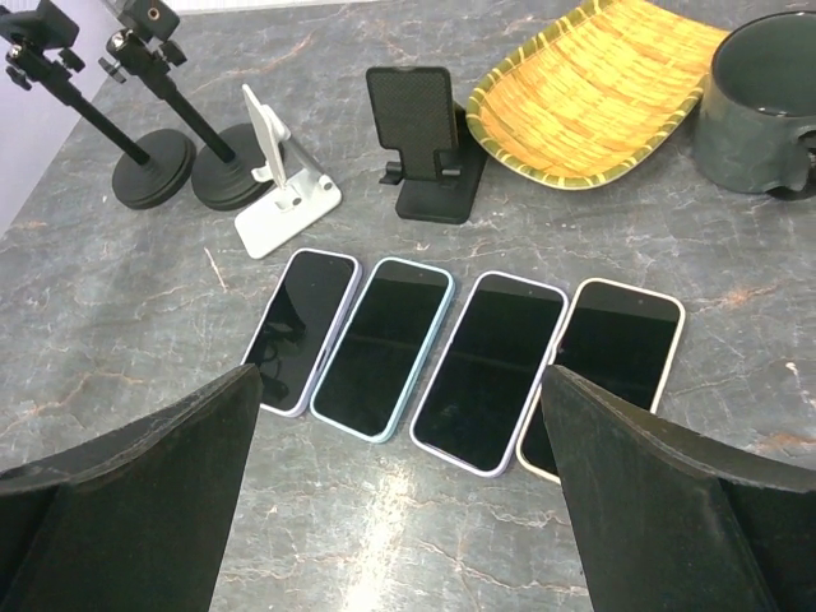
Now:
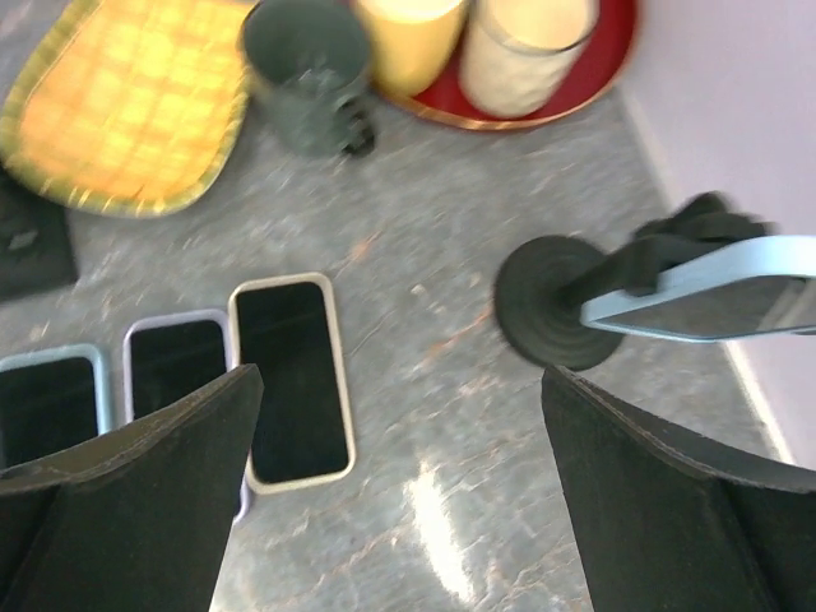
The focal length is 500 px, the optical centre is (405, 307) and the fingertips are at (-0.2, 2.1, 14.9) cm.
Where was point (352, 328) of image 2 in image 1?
[688, 369]
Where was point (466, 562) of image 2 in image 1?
out of view
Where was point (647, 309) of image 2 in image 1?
out of view
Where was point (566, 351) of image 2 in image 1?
out of view
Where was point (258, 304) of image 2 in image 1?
[602, 301]
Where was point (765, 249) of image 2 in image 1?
out of view
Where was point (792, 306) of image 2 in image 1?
out of view
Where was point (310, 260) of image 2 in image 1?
[674, 285]
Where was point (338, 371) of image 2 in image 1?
[653, 401]
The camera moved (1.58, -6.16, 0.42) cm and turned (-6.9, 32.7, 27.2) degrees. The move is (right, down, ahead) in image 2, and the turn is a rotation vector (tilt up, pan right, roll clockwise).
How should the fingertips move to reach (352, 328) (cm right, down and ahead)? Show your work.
Match in image 1: (688, 369)
Lens distortion: small
Without the rotation = (688, 369) rotated by (6.9, -32.7, -27.2) degrees = (371, 249)
Shift in y = 249 − 328 = -79 px
Pixels from centre = 249 − 307 = -58 px
Depth = (focal length × move down − pixels from centre × move ahead) ÷ shift = (500 × (-6.16) − (-58) × 0.42) ÷ (-79) = (-3080 − (-24.36)) ÷ (-79) = -3055.64 ÷ (-79) = 38.7 cm
Right of the camera = (x − centre x) × depth ÷ focal length = (352 − 405) × 38.7 ÷ 500 = -4.1 cm
Down from the camera = (y − centre y) × depth ÷ focal length = (328 − 307) × 38.7 ÷ 500 = 1.6 cm
From the fingertips = (right, down, depth) − fingertips = (-4.1, 1.6, 38.7) − (-0.2, 2.1, 14.9) = (-3.9, -0.5, 23.8) cm
Between the fingers? no
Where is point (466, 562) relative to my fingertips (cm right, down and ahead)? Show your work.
Match in image 1: out of view, so can't triangulate
Depth ≈ 35.2 cm
Right of the camera ≈ 4.3 cm
Down from the camera ≈ 18.2 cm
From the fingertips = (right, down, depth) − fingertips = (4.3, 18.2, 35.2) − (-0.2, 2.1, 14.9) = (4.5, 16.1, 20.3) cm
Between the fingers? no
